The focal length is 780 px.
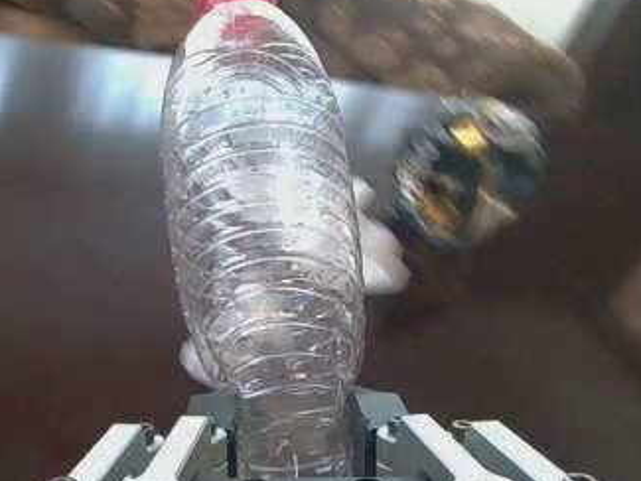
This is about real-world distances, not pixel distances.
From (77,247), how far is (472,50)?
112.1 centimetres

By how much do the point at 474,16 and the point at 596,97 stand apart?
105.3 centimetres

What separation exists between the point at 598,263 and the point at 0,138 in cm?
48.1

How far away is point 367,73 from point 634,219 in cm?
83.0

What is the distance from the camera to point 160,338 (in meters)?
0.382

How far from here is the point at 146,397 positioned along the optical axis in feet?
1.146

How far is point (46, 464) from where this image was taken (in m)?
0.302

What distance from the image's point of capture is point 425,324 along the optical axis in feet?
1.598

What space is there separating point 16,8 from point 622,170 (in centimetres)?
111.6

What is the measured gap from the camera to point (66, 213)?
0.427 metres

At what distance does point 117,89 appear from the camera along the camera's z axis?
0.552 meters

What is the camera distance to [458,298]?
0.531 m

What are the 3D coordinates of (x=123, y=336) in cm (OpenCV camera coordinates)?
(-9.6, 4.6, 37.3)

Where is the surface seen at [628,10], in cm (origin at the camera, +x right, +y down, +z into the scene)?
(82.9, -62.5, 217.0)

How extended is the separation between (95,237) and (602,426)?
327 mm

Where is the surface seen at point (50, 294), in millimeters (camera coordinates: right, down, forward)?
(-134, 27, 374)

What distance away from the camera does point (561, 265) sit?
637mm

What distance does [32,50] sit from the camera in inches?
21.61
